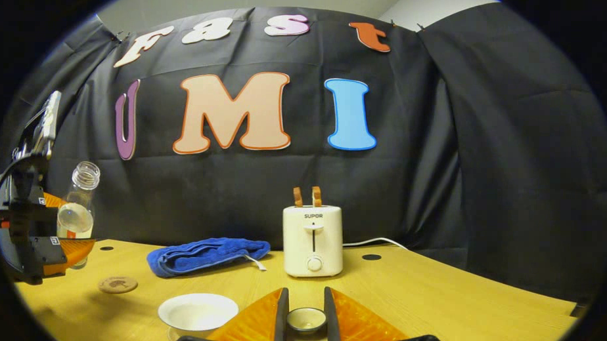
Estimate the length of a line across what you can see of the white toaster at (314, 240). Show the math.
Real size ≈ 13.0 cm
Edges: (283, 241), (342, 240)
Apparent size = √((342 − 283)² + (241 − 240)²) = 59 px
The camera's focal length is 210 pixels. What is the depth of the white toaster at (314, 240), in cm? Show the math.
Distance from the camera = focal length × real size ÷ apparent size = 210 × 13.0 ÷ 59 = 46.3 cm
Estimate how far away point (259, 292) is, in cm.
36.9
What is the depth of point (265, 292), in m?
0.371
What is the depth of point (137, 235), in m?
0.601
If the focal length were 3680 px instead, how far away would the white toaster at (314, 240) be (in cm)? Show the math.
Distance from the camera = focal length × real size ÷ apparent size = 3680 × 13.0 ÷ 59 = 810.8 cm
